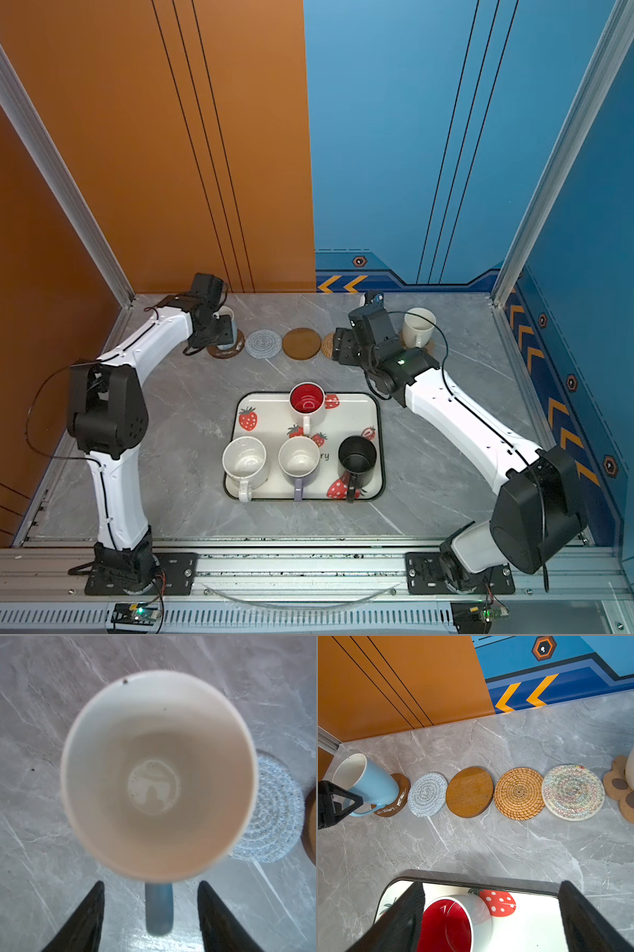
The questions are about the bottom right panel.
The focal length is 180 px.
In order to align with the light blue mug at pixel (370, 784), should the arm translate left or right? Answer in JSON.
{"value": "left"}

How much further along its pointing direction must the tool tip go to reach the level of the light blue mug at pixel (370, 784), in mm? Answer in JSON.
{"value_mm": 265}

